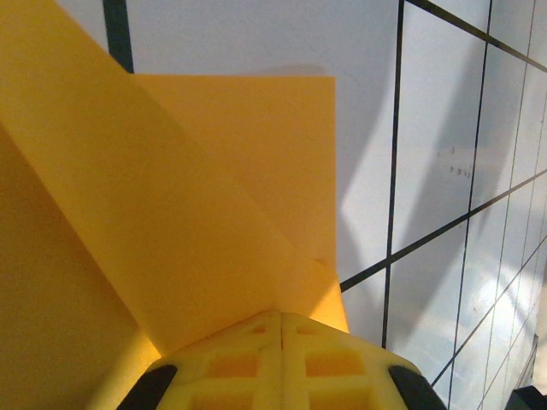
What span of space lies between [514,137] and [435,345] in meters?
0.17

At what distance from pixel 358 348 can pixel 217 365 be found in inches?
1.16

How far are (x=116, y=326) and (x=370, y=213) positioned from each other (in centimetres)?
9.2

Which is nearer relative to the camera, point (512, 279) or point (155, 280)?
point (155, 280)

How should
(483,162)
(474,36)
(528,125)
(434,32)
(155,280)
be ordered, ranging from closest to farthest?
(155,280) < (434,32) < (474,36) < (483,162) < (528,125)

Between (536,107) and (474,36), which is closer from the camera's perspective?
(474,36)

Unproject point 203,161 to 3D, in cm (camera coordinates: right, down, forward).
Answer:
(-1.4, -0.9, 6.9)

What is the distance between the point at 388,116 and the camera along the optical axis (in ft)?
0.40

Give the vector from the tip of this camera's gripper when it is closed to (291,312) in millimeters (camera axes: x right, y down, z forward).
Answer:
(4, -5, 1)

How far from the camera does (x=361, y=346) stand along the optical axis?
72 millimetres

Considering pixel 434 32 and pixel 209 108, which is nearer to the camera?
pixel 209 108

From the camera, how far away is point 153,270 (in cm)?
6.5

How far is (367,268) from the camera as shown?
128 millimetres

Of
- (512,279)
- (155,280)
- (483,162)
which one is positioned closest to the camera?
(155,280)

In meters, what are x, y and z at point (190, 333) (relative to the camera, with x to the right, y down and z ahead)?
(-0.018, 0.027, 0.073)

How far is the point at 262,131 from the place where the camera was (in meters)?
0.08

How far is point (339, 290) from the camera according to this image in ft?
0.37

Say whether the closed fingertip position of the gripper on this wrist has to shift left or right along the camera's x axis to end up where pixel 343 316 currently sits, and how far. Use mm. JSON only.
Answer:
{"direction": "right", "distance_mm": 23}

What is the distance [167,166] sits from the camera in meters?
0.06

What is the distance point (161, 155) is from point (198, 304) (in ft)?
0.11

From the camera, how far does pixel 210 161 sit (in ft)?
0.23

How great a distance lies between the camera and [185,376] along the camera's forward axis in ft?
0.20

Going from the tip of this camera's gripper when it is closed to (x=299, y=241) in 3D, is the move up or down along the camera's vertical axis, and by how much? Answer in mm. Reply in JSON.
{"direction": "up", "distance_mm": 24}

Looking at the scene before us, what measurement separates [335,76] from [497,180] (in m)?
0.20

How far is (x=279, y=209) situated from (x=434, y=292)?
13.7 cm

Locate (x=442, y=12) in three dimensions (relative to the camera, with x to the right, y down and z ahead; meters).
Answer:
(0.072, -0.082, 0.141)

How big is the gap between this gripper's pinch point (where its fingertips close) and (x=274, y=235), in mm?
28
